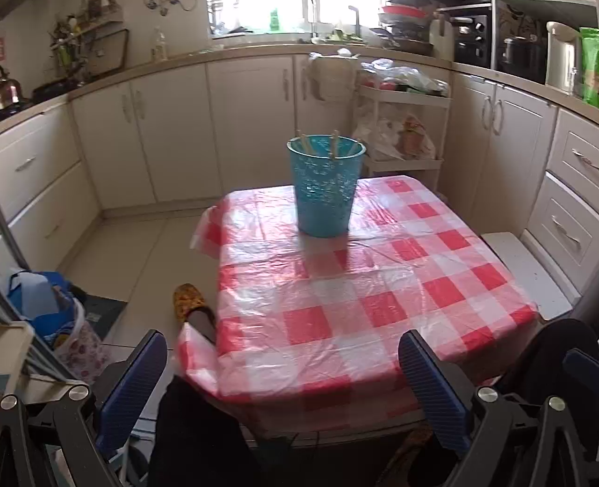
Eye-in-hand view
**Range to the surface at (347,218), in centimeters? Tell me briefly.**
The surface at (347,218) lies at roughly 52 cm from the camera.

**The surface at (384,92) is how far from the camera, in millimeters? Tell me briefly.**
The distance from the camera to the surface at (384,92) is 899 mm.

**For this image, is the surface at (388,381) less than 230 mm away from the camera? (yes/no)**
No.

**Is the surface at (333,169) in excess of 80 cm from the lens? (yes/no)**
No.

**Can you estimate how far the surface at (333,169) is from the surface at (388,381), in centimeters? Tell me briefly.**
The distance from the surface at (388,381) to the surface at (333,169) is 31 cm.

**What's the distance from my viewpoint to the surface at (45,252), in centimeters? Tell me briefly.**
From where the picture was taken, the surface at (45,252) is about 89 cm away.

